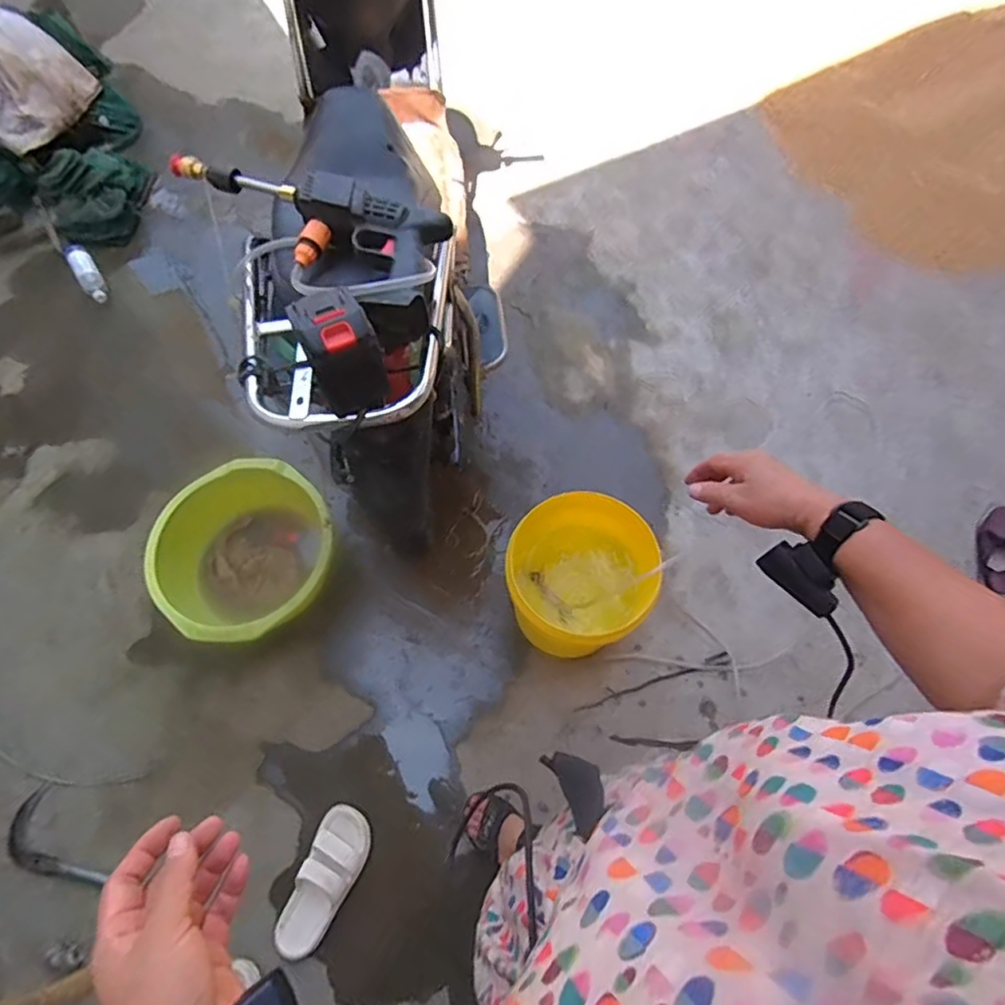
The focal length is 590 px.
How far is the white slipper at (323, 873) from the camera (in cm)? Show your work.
Edge pixels: (358, 809), (289, 961)
Actual size across the line of sight ≈ 33.9 cm
Size in the image = sqrt((358 - 289)^2 + (961 - 809)^2) = 167 px
Depth = focal length * actual size / size in the image = 590 * 33.9 / 167 = 119.8 cm
